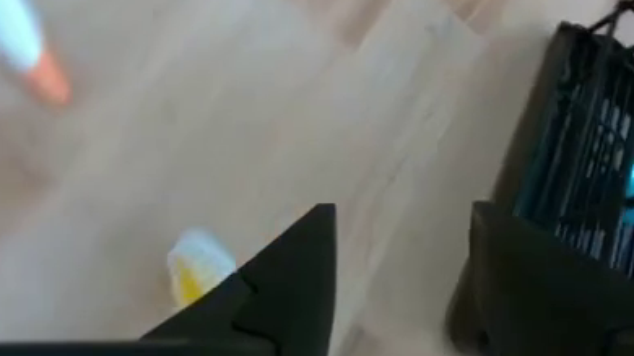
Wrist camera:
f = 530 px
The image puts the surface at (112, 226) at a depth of 14.1 cm.
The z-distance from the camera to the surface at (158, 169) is 14.9 cm.
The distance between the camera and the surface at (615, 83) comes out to 21.7 cm.
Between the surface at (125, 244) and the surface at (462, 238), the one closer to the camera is the surface at (125, 244).
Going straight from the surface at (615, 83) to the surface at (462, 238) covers 10.7 cm.
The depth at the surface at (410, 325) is 16.4 cm.
